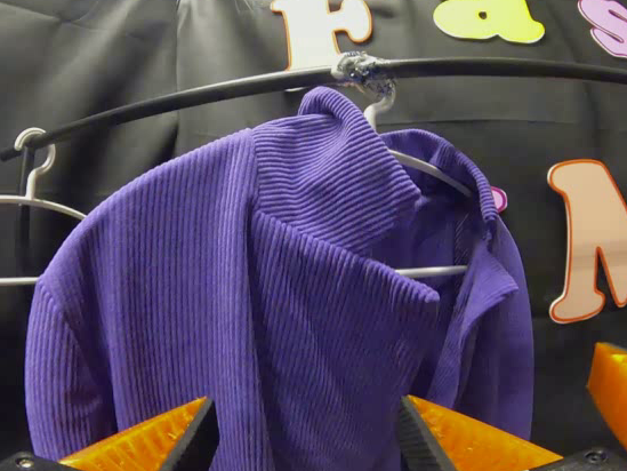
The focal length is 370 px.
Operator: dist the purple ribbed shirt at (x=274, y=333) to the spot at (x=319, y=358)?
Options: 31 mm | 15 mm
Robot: 31 mm
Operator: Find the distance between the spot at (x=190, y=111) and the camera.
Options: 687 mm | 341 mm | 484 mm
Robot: 687 mm
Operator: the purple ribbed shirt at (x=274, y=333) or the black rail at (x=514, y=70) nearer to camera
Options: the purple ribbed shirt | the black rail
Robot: the purple ribbed shirt
